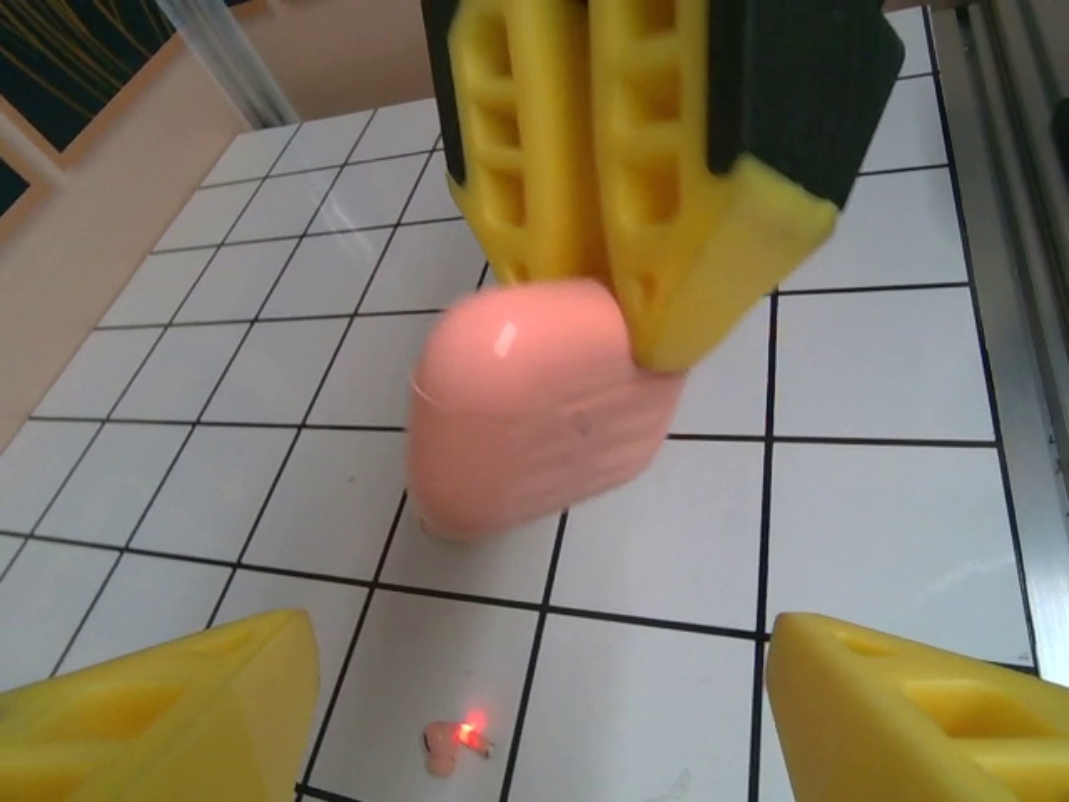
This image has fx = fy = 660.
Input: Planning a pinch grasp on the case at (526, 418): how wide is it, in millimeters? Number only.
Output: 39
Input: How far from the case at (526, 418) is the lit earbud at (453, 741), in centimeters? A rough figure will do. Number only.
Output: 25
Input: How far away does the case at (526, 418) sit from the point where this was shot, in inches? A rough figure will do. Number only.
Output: 4
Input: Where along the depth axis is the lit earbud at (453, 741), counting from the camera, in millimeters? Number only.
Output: 295
